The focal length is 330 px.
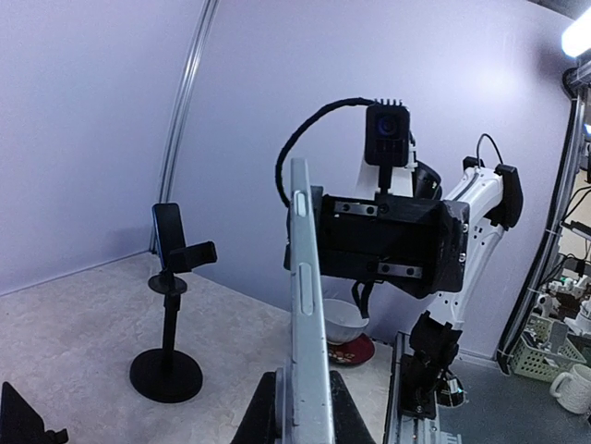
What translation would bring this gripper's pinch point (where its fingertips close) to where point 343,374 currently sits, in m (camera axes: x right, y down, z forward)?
(0.085, 0.228, 0.460)

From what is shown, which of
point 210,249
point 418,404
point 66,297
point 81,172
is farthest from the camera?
point 81,172

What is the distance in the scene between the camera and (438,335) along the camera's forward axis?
493 millimetres

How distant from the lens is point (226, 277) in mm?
895

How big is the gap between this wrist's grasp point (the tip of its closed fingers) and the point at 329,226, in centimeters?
16.9

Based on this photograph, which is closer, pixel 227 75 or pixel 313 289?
pixel 313 289

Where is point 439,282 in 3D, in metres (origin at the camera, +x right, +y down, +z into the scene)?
(0.103, 0.043, 0.219)

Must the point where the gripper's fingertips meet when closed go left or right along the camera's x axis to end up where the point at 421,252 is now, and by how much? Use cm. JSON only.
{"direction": "right", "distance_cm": 9.5}

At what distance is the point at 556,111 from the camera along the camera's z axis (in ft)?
1.877

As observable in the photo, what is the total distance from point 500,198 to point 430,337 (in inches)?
10.17

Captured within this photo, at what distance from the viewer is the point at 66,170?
571 mm

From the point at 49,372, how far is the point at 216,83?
787 millimetres

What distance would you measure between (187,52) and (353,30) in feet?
1.525

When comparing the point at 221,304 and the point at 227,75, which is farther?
the point at 227,75

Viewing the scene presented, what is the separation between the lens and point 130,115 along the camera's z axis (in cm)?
70.2

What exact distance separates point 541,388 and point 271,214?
2.706ft

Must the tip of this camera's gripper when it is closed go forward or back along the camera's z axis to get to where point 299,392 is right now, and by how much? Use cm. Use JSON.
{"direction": "back", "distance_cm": 3.8}

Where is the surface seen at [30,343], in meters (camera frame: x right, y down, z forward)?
(-0.423, 0.192, 0.371)

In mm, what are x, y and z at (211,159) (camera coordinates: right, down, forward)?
(-231, -172, 864)

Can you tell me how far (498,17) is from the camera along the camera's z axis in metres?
0.581

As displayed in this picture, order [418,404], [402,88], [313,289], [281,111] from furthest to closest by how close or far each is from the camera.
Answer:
[281,111]
[402,88]
[418,404]
[313,289]

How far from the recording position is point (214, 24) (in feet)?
2.667

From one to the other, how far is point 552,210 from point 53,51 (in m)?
1.121

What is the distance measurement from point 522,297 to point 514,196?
35.3cm

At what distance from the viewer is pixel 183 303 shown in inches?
26.01

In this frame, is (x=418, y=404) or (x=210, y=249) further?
(x=418, y=404)

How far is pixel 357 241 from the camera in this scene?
0.249 metres
